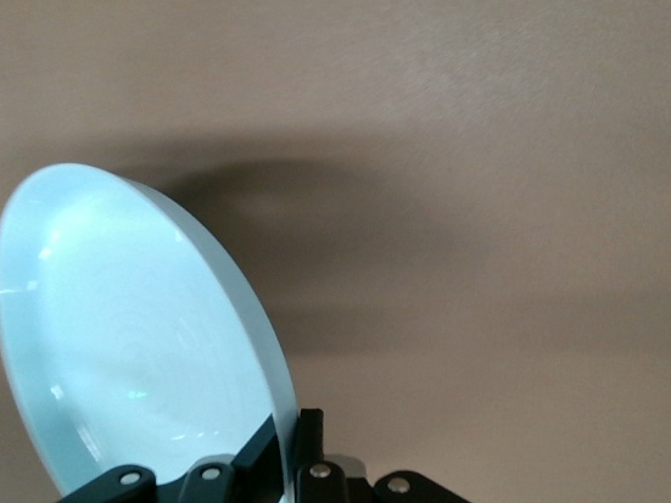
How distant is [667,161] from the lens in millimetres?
239

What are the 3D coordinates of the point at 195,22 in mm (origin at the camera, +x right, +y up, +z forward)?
(-68, 110, 226)

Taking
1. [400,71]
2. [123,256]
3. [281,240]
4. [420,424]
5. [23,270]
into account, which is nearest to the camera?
[123,256]

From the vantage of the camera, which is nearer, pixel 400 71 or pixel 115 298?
pixel 115 298

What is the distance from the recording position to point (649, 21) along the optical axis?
223 millimetres

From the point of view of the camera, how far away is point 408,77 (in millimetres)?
231

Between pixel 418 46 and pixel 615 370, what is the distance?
8.28 inches

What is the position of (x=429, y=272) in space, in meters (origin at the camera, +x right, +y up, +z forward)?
(0.051, -0.011, 0.257)

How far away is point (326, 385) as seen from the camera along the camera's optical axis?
27.7cm

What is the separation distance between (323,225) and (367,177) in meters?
0.034

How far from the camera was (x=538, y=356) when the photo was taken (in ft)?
0.884

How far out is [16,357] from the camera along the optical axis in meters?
0.210

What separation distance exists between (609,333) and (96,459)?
27.6cm

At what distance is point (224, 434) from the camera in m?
0.178

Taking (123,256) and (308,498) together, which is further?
(123,256)

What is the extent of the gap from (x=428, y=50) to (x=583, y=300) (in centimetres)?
15.7

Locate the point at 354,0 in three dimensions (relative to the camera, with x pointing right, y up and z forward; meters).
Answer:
(0.009, 0.118, 0.223)

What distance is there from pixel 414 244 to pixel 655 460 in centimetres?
20.4

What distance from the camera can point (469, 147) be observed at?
24.0 cm

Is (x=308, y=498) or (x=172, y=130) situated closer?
(x=308, y=498)

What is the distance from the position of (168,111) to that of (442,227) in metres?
0.153

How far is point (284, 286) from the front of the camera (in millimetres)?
262

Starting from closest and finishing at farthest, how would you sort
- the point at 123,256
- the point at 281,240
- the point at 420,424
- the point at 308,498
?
the point at 308,498 < the point at 123,256 < the point at 281,240 < the point at 420,424
